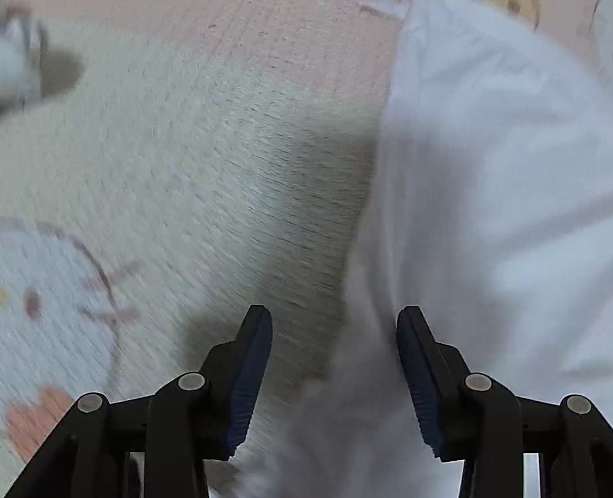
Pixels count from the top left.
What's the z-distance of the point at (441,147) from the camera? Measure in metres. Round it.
roughly 0.15 metres
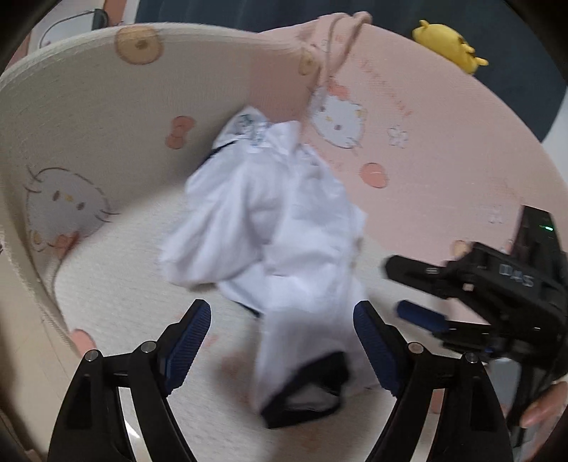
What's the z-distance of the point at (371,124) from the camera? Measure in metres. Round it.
roughly 0.43 metres
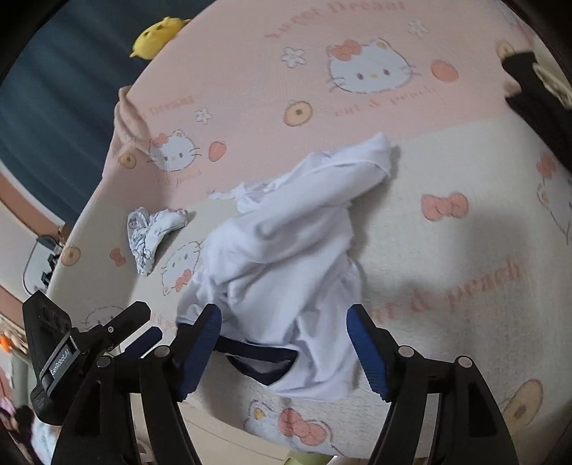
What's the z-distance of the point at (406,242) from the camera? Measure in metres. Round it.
roughly 0.19 metres
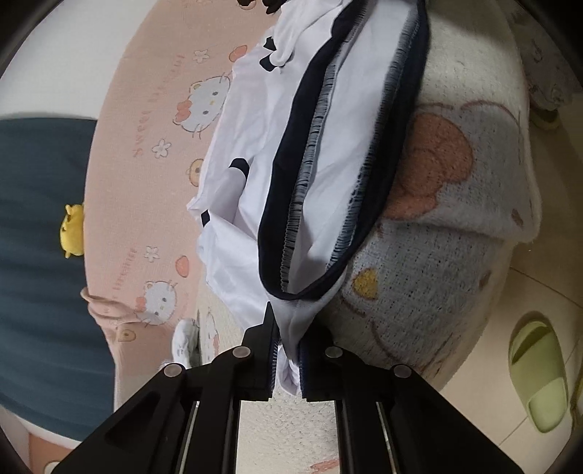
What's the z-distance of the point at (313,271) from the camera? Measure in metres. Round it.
roughly 0.09 metres
